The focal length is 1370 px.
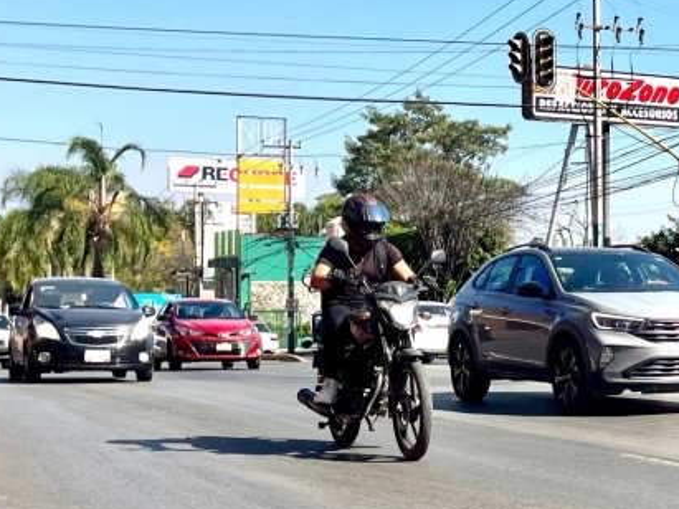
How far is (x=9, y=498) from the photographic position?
8.20 metres

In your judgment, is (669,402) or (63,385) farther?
(63,385)

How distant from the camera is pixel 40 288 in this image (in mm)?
21904

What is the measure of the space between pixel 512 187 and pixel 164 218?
52.7 feet

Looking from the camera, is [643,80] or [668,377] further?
[643,80]

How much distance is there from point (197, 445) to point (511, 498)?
3.54 meters

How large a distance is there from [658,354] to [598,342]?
563 millimetres

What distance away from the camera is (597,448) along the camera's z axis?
1033 cm

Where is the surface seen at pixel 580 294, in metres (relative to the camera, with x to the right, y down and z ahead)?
(2.38, 0.40, 13.53)

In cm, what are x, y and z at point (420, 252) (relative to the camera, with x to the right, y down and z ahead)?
(363, -11, 6150)

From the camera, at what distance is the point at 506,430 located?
11.9 m

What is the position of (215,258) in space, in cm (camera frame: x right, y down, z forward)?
(-667, 23, 7410)

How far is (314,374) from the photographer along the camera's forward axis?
24.0 meters

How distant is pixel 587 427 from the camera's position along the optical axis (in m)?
12.1

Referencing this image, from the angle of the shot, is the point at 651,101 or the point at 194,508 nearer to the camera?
the point at 194,508

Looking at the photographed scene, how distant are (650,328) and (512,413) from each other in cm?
177

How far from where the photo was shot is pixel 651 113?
56.7 m

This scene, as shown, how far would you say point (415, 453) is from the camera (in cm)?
955

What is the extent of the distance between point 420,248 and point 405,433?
5207 centimetres

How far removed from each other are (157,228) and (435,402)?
45.9m

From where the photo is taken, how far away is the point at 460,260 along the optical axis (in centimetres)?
6139

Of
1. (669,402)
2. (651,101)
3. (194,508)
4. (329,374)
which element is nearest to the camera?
(194,508)

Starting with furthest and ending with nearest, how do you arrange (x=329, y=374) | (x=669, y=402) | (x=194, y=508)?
(x=669, y=402), (x=329, y=374), (x=194, y=508)
